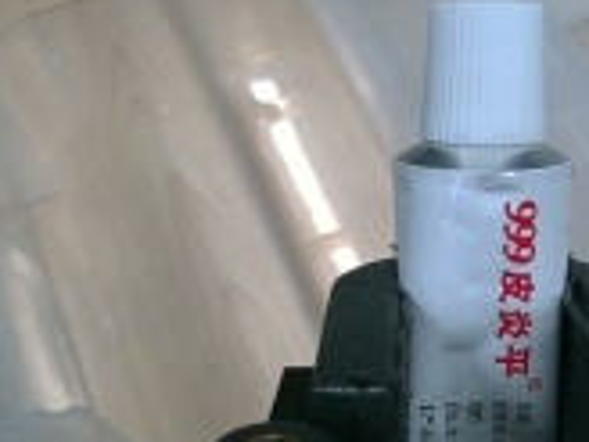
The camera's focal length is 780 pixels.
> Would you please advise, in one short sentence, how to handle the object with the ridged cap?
Please grip it gently so that its contents are not squeezed out.
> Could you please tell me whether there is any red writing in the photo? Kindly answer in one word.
Yes
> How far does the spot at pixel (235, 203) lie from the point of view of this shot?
33.7cm.
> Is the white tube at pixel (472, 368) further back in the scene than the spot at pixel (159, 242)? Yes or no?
No.
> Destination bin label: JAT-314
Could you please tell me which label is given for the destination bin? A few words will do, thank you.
JAT-314
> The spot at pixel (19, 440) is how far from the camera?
29.9cm.
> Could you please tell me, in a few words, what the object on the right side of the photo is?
A white tube with a ridged cap
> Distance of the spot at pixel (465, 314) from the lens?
9.0cm.
